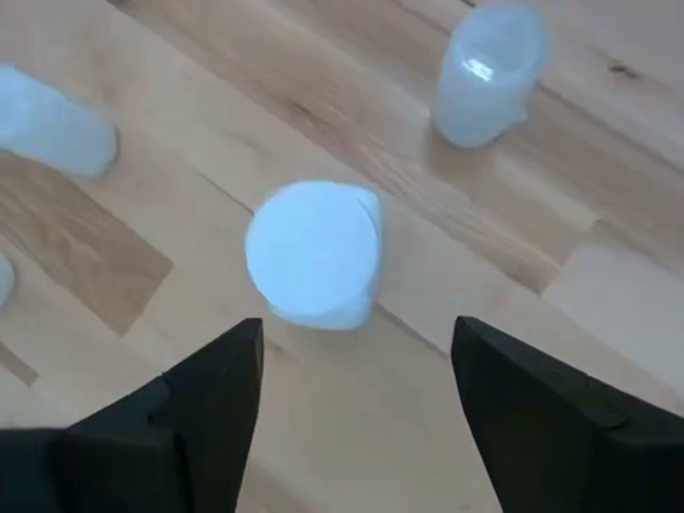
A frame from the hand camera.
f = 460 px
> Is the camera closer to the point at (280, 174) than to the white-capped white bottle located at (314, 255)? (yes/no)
no
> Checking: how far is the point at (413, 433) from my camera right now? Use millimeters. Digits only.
208
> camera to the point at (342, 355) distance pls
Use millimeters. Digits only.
214
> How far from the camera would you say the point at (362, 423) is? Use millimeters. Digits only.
210
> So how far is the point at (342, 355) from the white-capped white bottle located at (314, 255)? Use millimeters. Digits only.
93
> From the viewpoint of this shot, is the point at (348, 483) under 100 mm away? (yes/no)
no
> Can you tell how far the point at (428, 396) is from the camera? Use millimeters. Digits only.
208
